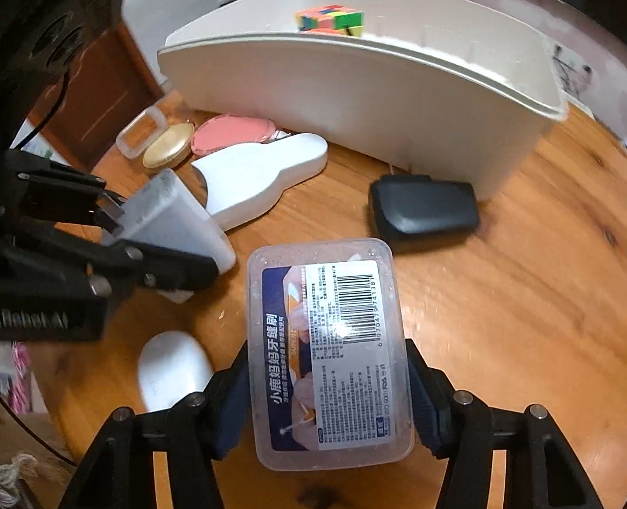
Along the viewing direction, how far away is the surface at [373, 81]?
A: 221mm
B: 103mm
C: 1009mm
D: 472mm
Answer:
B
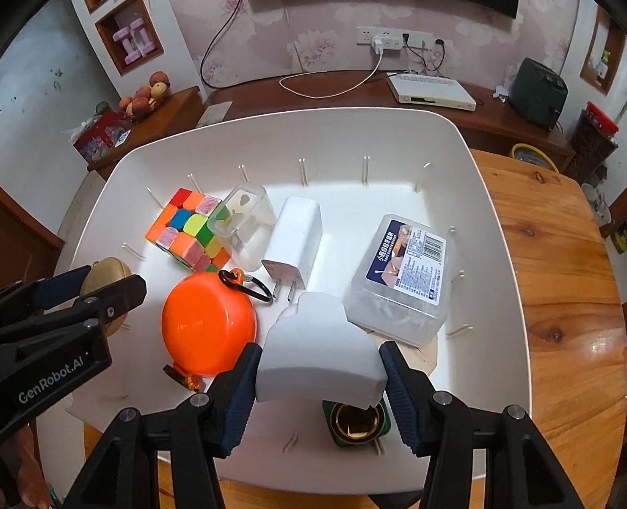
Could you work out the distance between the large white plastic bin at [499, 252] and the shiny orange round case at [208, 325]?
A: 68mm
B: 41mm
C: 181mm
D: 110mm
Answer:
C
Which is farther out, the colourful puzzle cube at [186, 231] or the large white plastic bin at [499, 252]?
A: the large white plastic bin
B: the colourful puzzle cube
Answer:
B
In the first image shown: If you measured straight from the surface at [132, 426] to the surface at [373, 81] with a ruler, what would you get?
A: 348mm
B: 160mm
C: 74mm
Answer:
B
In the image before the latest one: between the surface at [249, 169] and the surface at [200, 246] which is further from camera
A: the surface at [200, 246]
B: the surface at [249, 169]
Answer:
B
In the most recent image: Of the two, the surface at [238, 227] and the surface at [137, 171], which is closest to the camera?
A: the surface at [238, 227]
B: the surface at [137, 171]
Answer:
A
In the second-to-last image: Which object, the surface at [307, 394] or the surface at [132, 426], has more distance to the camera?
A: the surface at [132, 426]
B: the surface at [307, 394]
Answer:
B
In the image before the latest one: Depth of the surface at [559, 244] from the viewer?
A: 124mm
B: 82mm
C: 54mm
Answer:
A
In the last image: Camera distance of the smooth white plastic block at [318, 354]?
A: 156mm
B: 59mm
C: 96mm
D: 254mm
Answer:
C
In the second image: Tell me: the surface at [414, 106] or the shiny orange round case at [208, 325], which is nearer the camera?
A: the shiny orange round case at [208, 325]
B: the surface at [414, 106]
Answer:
A
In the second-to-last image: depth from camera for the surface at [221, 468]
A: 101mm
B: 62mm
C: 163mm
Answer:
A
